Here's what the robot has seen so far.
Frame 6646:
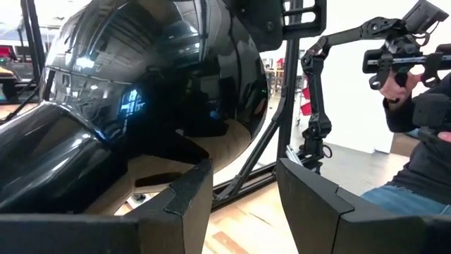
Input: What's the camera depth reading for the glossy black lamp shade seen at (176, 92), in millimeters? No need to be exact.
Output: The picture puts the glossy black lamp shade seen at (176, 92) at a depth of 90 mm.
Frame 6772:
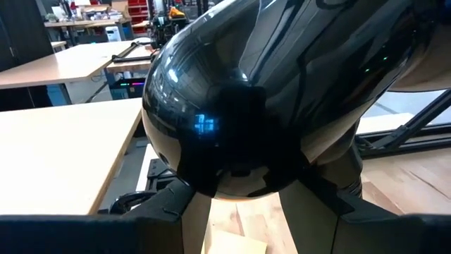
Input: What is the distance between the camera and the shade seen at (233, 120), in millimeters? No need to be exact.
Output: From where the picture was taken, the shade seen at (233, 120) is about 68 mm away.
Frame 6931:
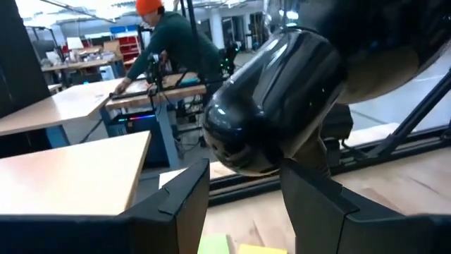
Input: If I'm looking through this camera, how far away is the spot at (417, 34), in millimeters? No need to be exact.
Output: From the viewpoint of this photo, the spot at (417, 34) is 117 mm away.
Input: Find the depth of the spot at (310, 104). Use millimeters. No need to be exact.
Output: The spot at (310, 104) lies at roughly 109 mm from the camera.
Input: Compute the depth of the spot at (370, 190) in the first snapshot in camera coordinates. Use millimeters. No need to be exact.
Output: The spot at (370, 190) in the first snapshot has a depth from the camera of 797 mm.
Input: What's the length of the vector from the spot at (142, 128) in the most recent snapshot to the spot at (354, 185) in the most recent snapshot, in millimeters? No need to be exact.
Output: The distance of the spot at (142, 128) in the most recent snapshot from the spot at (354, 185) in the most recent snapshot is about 1786 mm.
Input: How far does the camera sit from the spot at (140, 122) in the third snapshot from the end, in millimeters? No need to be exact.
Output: The depth at the spot at (140, 122) in the third snapshot from the end is 87 mm.
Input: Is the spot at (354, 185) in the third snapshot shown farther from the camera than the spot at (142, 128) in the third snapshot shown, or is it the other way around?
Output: Comparing the spot at (142, 128) in the third snapshot shown and the spot at (354, 185) in the third snapshot shown, the more distant object is the spot at (142, 128) in the third snapshot shown.
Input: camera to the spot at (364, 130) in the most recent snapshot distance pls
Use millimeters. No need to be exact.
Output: In camera coordinates, the spot at (364, 130) in the most recent snapshot has a depth of 681 mm.
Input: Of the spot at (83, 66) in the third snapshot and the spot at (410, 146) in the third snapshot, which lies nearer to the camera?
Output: Of the spot at (83, 66) in the third snapshot and the spot at (410, 146) in the third snapshot, the camera is closer to the spot at (410, 146) in the third snapshot.
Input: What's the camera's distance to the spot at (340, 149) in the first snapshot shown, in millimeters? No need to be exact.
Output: From the lens, the spot at (340, 149) in the first snapshot shown is about 3212 mm away.
